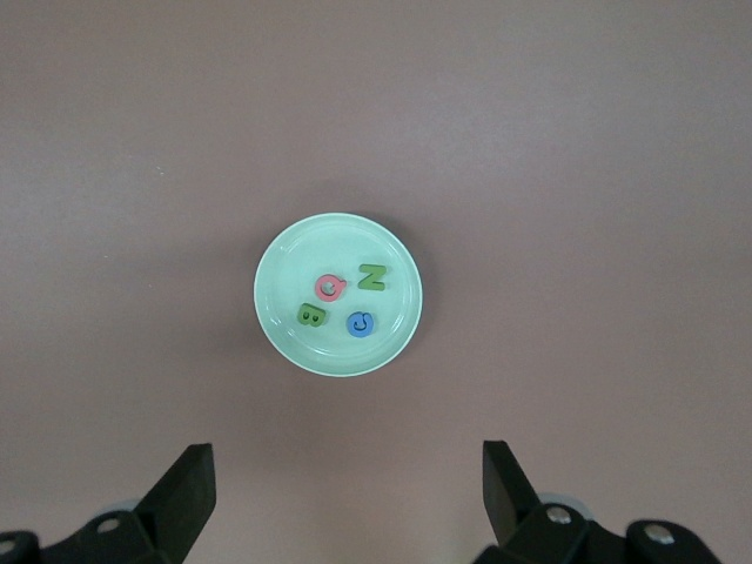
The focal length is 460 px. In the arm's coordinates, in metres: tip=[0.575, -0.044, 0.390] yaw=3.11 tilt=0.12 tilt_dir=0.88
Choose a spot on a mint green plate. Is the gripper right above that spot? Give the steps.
Mint green plate: pixel (327, 243)
Where the gripper would land: (389, 266)
Gap right in the picture ≈ -0.074 m
Gap up in the picture ≈ 0.029 m
Picture right, in the arm's axes = (cos(yaw), sin(yaw)) = (cos(3.11), sin(3.11)) = (-1.000, 0.032)
Picture up, in the arm's axes = (-sin(yaw), cos(yaw)) = (-0.032, -1.000)
Move = gap right × picture right + gap up × picture up = -0.074 × (-1.000, 0.032) + 0.029 × (-0.032, -1.000) = (0.073, -0.031) m
Goal = tip + move = (0.575, -0.044) + (0.073, -0.031) = (0.648, -0.075) m
Length of the move = √(0.073² + (-0.031)²) = 0.079 m
Lined up (within 0.02 m)? 0.079 ≥ 0.02, so no
